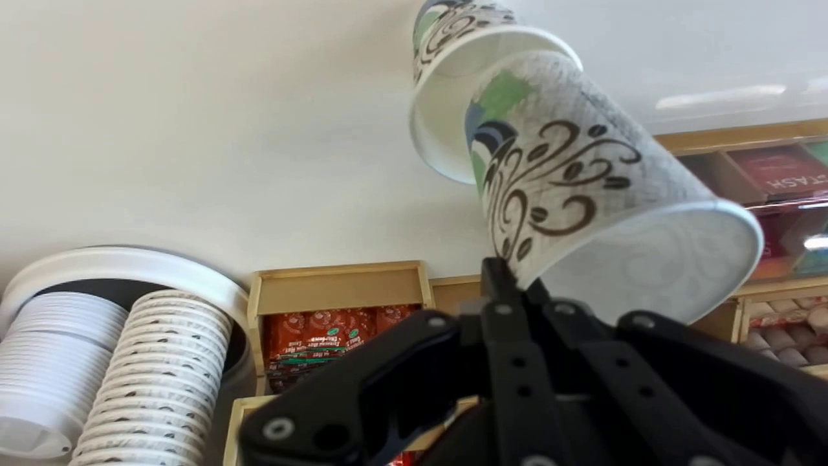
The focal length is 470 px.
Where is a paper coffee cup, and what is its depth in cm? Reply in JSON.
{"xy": [610, 227], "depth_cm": 12.8}
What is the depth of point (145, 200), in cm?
38.3
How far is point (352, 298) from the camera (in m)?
0.44
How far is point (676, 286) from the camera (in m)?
0.16
